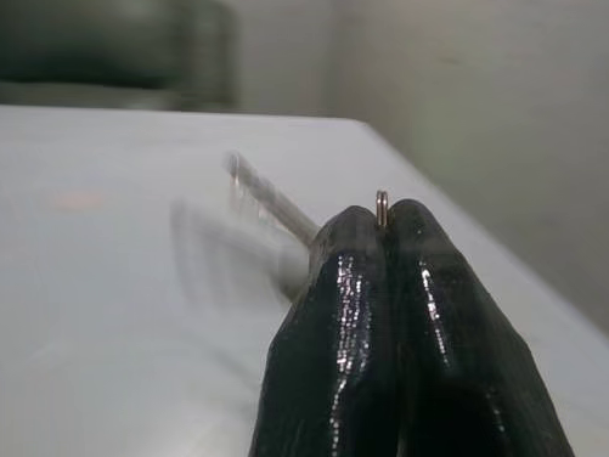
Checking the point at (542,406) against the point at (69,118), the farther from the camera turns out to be the point at (69,118).
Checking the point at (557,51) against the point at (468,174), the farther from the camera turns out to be the point at (468,174).
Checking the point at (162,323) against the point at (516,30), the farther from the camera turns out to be the point at (516,30).
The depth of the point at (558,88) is 0.736 m.
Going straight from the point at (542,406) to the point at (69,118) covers 0.929 m.
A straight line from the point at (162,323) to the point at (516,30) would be 0.759 m long.
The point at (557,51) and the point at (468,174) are 0.265 m apart.
